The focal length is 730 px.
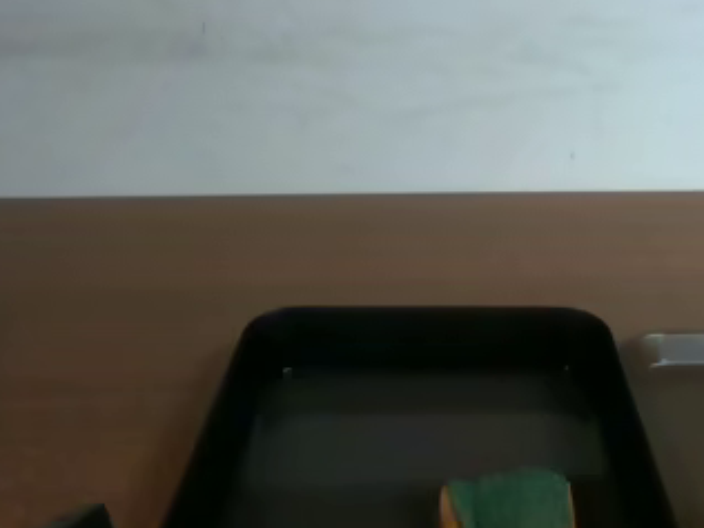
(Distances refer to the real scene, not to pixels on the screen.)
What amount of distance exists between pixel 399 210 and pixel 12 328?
28.4 centimetres

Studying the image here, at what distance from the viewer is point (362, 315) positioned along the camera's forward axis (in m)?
0.39

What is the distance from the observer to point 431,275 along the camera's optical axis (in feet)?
1.65

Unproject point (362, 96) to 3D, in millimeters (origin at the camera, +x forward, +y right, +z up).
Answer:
(600, 10, 136)

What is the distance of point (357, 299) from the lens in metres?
0.48

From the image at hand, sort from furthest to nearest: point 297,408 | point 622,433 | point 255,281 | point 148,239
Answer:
point 148,239 → point 255,281 → point 297,408 → point 622,433

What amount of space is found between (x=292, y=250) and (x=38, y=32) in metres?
0.26

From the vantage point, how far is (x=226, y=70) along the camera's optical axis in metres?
0.60

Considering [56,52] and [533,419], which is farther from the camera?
[56,52]

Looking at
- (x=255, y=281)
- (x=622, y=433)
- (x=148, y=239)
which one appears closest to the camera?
(x=622, y=433)

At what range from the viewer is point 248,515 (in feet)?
1.05

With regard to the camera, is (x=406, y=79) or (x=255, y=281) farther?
(x=406, y=79)

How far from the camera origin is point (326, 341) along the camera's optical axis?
400 mm

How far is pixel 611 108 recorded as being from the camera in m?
0.58

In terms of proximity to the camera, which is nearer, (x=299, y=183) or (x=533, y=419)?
(x=533, y=419)

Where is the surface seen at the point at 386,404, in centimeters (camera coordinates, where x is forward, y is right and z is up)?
(37.8, 1.9, -7.3)

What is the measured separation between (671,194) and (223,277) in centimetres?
38.2

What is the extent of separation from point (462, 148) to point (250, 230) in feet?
0.61

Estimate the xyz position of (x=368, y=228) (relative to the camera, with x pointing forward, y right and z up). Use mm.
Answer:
(572, 15, 28)

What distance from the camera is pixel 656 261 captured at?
1.649 ft

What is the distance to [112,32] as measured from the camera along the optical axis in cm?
59.4

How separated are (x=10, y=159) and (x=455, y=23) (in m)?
0.38

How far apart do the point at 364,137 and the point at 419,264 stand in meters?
0.15
